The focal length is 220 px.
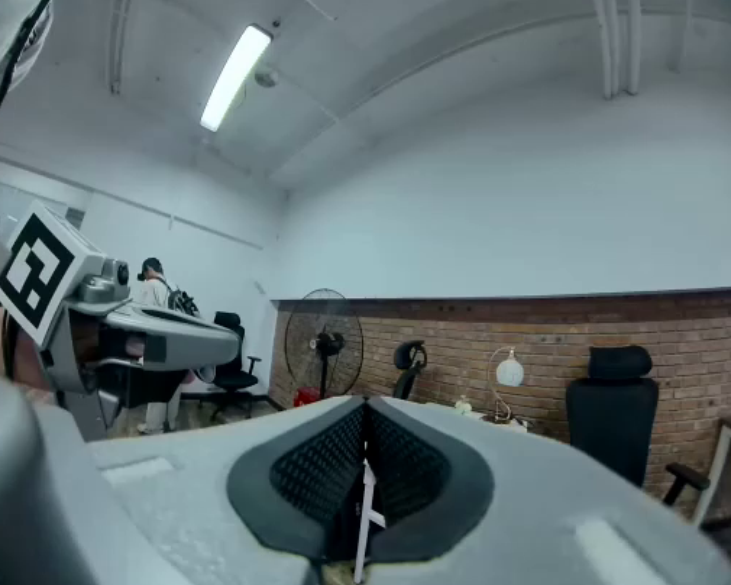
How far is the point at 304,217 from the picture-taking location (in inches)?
104.43

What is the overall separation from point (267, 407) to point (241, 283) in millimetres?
1643

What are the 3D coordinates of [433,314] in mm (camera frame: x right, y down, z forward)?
(476, 158, 1489)

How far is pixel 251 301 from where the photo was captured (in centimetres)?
274.4

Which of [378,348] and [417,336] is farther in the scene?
[378,348]

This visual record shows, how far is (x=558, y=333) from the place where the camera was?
3.156 ft

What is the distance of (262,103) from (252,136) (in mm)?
532

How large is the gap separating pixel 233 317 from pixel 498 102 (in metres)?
3.404

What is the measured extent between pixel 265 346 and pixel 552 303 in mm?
3096

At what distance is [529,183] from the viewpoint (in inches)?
41.62

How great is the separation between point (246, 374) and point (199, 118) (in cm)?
308.4

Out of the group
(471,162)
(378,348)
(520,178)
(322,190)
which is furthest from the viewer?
(322,190)

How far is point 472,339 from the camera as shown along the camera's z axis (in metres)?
1.278

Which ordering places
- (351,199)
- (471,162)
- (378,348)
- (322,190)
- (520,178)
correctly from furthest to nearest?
1. (322,190)
2. (351,199)
3. (378,348)
4. (471,162)
5. (520,178)

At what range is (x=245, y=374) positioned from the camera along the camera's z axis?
2.359 meters

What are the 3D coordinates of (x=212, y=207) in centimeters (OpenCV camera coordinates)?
(-194.5, -106.5, 235.9)

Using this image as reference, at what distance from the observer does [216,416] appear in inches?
76.94

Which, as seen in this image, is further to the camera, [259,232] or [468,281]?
[259,232]

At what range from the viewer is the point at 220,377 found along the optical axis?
212.3 centimetres

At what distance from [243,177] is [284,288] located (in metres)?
1.705

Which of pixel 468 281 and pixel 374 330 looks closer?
pixel 468 281

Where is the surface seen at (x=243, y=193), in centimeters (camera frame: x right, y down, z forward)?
(-167.4, -135.6, 265.0)

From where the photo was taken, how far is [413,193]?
63.84 inches
